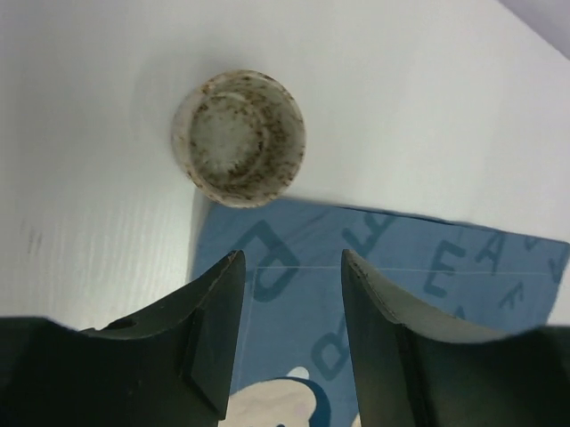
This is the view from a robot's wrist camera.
Relative to the camera, where is the small cup? Axes are x right, y up, z backward; units are mm.
(-32, 47, -218)
